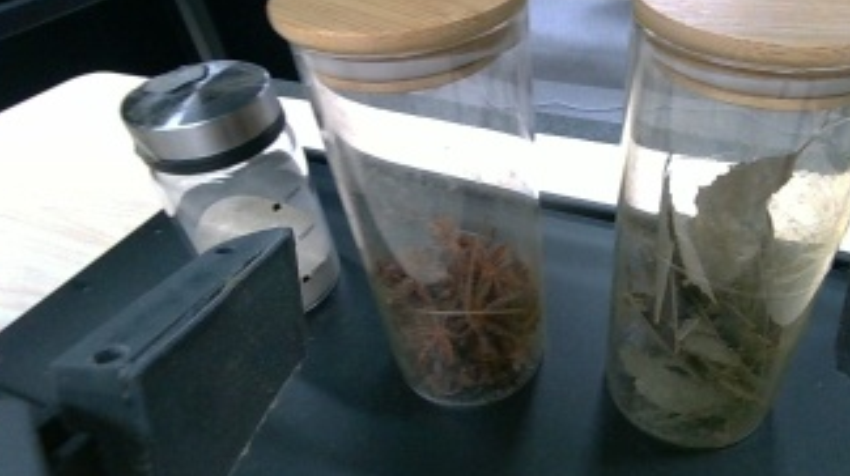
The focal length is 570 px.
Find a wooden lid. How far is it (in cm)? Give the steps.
Pixel: (401, 1)
Endpoints: (270, 2), (524, 2)
Size in pixels = 524 − 270 = 254 px
True size ≈ 6.5 cm
Depth = focal length × true size / size in pixels = 570 × 6.5 / 254 = 14.6 cm
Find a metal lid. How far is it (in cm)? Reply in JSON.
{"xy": [205, 111], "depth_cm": 20.6}
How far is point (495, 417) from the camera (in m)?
0.22
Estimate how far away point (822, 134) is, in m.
0.12
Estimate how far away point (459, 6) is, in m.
0.14
